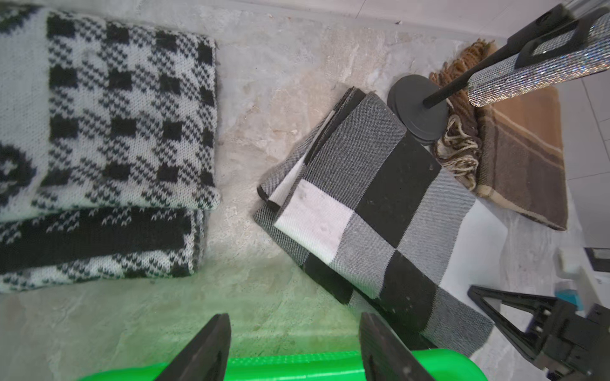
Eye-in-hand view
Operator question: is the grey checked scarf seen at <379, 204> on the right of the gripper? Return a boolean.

true

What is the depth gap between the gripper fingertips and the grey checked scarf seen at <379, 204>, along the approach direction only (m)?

0.179 m

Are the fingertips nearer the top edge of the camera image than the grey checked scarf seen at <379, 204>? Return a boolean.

false

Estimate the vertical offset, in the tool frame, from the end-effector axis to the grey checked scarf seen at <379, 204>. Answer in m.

0.048 m down

